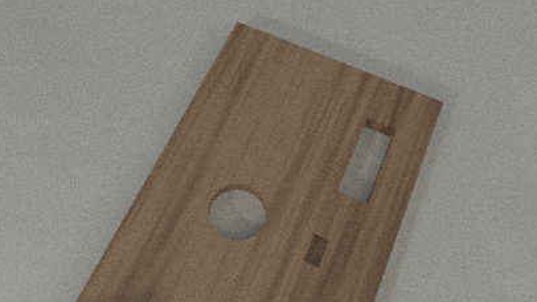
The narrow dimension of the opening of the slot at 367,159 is 0.6 in.
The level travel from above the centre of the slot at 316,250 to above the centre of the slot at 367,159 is 2.0 in.
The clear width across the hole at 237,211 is 1.1 in.
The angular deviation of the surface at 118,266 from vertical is 90°.
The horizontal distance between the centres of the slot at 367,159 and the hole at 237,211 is 2.7 in.
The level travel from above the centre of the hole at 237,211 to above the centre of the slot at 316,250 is 1.6 in.
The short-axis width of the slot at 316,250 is 0.3 in.
